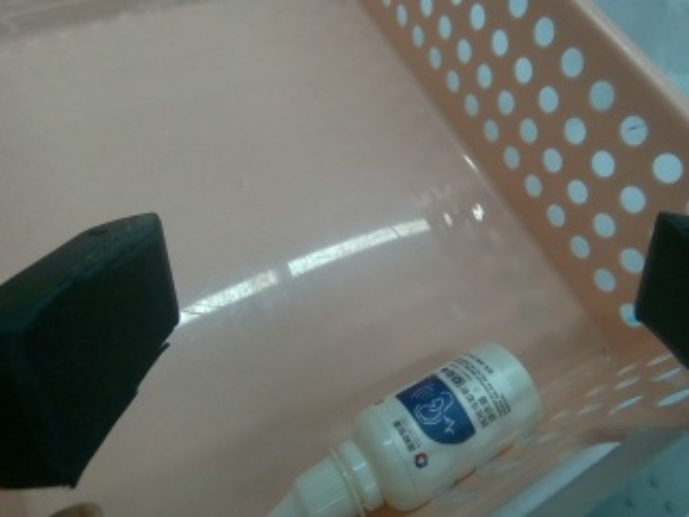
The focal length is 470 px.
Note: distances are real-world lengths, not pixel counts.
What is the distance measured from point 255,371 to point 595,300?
12.7cm

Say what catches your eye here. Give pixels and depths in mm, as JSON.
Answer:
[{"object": "small cream bottle", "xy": [444, 425], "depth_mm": 127}]

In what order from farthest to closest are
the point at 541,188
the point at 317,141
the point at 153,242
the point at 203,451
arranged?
the point at 317,141
the point at 541,188
the point at 203,451
the point at 153,242

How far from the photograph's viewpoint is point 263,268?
17.9 cm

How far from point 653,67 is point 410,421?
0.12 meters

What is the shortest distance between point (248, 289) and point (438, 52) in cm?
12.9

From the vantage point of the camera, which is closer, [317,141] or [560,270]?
[560,270]

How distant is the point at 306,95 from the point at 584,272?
0.14 meters

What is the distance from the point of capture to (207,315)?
0.17m

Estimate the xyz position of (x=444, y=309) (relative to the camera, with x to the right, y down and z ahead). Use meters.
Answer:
(0.038, 0.019, 0.176)

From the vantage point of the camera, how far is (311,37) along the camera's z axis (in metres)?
0.23

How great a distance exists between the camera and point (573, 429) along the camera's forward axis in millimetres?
110

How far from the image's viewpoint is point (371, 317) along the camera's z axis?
0.569 feet

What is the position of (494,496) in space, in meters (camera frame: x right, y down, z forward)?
(0.036, 0.057, 0.108)

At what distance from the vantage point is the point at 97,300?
67 mm

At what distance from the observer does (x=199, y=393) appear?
15.9 cm

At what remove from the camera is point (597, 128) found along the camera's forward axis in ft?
0.47
